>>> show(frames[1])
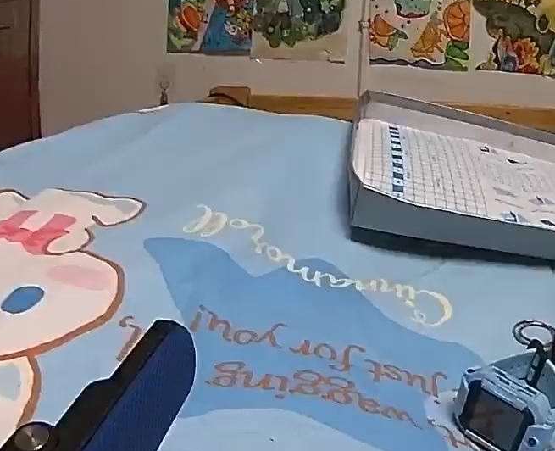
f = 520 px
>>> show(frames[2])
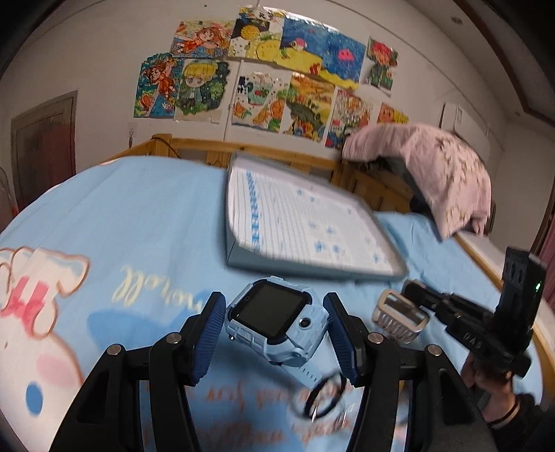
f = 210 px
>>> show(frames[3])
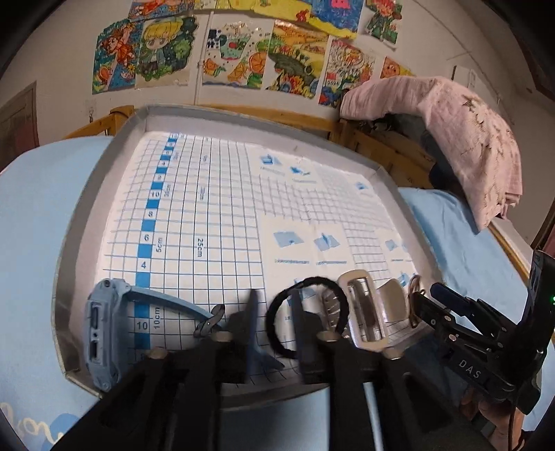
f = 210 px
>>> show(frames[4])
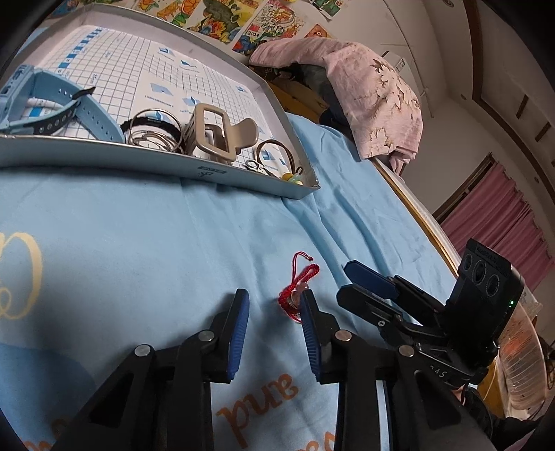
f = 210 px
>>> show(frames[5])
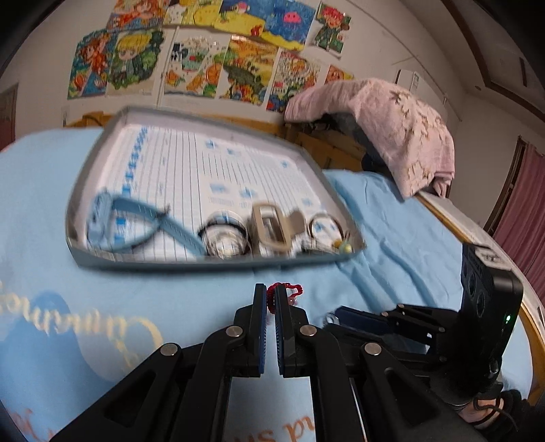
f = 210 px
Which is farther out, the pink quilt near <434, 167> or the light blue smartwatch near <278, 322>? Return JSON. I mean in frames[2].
{"value": "pink quilt"}

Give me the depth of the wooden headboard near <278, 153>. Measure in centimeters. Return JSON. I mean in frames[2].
{"value_cm": 107.4}

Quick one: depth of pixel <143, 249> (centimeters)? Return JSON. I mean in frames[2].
{"value_cm": 19.1}

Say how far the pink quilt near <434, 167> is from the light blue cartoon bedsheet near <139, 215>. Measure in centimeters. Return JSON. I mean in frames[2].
{"value_cm": 80.3}

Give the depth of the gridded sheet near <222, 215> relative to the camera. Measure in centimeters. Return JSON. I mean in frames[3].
{"value_cm": 16.3}

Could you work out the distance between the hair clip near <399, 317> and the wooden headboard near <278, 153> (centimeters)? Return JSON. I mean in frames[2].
{"value_cm": 104.6}

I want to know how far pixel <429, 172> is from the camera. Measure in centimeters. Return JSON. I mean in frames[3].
{"value_cm": 51.2}

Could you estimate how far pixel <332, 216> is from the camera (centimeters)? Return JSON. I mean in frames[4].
{"value_cm": 26.7}

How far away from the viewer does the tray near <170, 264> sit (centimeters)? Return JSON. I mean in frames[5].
{"value_cm": 14.6}

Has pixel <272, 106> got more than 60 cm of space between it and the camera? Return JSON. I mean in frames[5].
{"value": true}

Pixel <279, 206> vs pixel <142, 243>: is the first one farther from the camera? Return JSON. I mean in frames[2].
{"value": true}

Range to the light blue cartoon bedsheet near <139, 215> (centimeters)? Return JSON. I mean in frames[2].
{"value_cm": 22.3}

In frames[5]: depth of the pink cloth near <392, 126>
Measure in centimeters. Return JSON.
{"value_cm": 47.0}

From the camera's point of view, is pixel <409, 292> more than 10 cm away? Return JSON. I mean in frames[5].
{"value": true}

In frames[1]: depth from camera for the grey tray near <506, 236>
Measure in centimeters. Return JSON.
{"value_cm": 38.2}

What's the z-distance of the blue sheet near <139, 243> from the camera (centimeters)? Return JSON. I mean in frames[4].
{"value_cm": 9.6}

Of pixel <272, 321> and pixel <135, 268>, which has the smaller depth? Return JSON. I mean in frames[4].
{"value": "pixel <135, 268>"}

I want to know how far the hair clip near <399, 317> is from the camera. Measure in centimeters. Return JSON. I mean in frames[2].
{"value_cm": 19.4}

